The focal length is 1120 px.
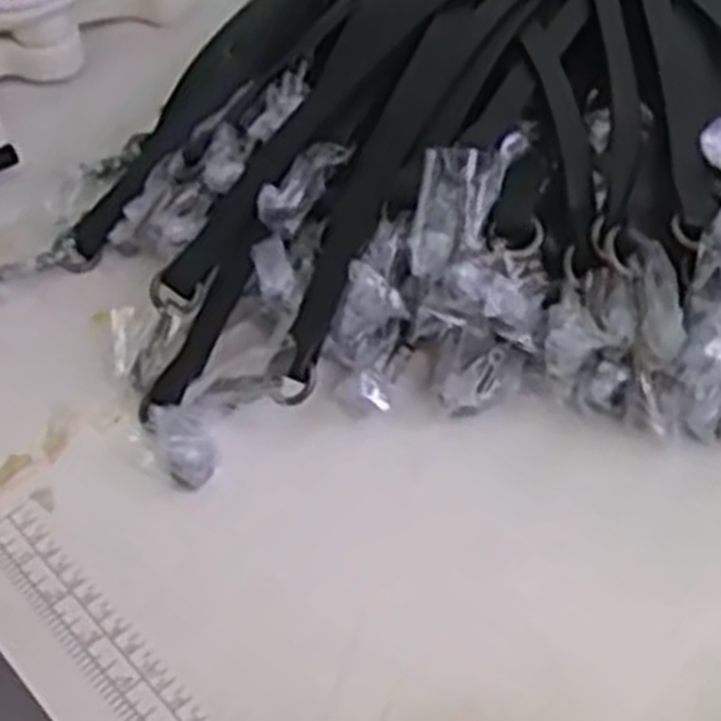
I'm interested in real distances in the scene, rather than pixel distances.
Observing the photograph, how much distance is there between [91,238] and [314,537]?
217 mm

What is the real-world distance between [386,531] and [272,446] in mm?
63

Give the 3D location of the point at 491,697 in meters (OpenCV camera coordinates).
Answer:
(0.046, 0.116, 0.389)

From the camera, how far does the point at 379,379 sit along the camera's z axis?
0.48 m

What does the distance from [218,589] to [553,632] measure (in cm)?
12.7

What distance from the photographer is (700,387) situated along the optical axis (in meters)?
0.44

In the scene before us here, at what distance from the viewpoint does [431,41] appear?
0.53 metres

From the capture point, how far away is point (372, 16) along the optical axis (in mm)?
566

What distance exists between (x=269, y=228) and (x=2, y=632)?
0.651 ft

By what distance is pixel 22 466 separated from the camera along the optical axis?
48.8 centimetres

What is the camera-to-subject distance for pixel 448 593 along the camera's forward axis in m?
0.42

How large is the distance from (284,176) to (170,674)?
0.726 feet

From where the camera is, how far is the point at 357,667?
40.3 centimetres

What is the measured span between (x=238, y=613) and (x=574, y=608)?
0.410ft

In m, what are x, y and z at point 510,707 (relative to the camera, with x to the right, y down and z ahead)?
(0.052, 0.119, 0.385)

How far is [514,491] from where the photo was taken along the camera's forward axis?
1.469 ft

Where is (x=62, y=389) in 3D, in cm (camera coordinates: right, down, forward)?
(-13.3, 1.3, 51.2)

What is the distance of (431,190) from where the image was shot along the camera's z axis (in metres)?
0.46
